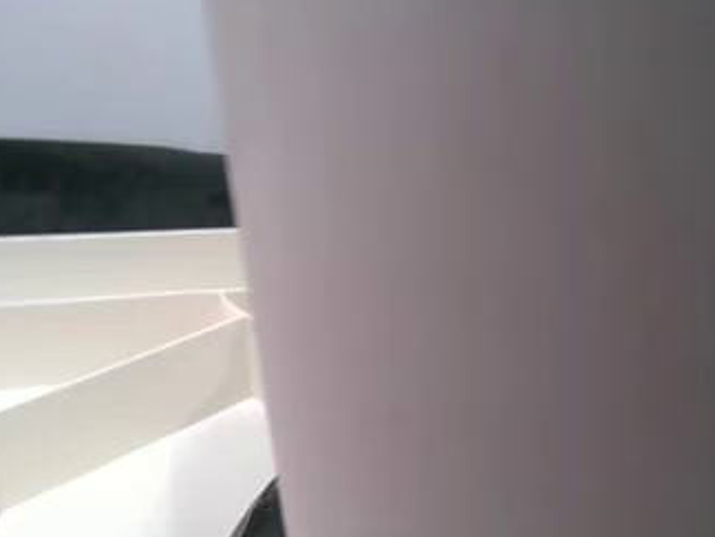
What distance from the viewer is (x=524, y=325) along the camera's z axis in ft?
0.151

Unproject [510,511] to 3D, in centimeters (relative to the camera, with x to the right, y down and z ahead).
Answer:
(0.9, 1.4, 4.9)

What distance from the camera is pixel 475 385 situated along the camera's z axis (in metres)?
0.048

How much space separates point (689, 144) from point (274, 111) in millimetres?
24

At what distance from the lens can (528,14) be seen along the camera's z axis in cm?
4.3

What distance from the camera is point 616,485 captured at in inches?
1.82

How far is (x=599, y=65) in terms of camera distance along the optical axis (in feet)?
0.138

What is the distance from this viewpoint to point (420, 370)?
5.0 cm

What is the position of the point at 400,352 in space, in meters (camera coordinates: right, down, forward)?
(0.003, 0.005, 0.050)

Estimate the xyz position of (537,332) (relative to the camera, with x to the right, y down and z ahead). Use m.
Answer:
(0.009, 0.003, 0.046)

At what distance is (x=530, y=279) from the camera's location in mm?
45

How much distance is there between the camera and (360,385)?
2.09 inches

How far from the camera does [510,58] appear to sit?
44 millimetres
